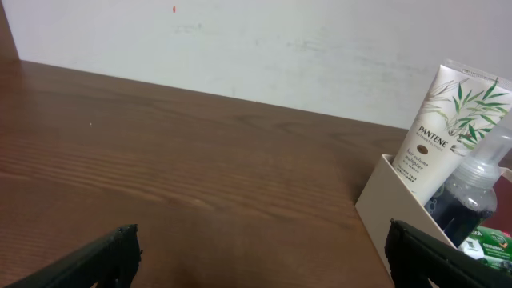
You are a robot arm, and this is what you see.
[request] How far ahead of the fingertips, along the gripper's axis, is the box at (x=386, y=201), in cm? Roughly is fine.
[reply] That'd be 17 centimeters.
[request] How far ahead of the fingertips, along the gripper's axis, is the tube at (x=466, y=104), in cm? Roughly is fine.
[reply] That'd be 16 centimeters.
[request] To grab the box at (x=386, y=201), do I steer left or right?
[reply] Easy: right.
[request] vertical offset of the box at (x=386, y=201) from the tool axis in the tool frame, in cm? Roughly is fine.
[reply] Move the gripper 12 centimeters down.
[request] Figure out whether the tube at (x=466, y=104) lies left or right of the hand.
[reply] Confirmed: right.
